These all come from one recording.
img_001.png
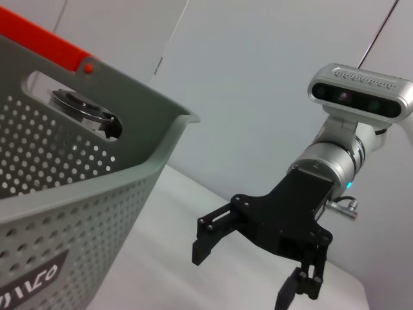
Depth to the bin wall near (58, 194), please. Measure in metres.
approx. 0.164 metres
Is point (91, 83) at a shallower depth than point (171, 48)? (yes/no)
yes
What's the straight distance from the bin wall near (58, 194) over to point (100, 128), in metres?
approx. 0.367 metres
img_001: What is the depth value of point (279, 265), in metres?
approx. 0.647 metres
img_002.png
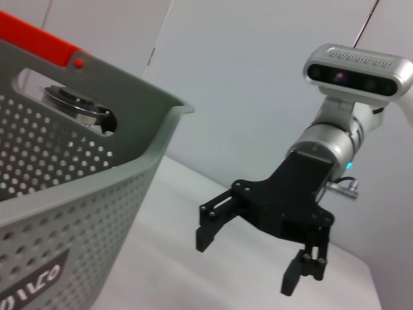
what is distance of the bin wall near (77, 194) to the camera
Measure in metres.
approx. 0.172 metres
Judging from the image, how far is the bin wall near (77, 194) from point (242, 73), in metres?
approx. 0.695 metres
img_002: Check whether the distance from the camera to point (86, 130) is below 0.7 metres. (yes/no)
yes
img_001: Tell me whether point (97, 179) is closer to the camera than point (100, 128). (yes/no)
yes
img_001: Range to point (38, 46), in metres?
approx. 0.370 metres
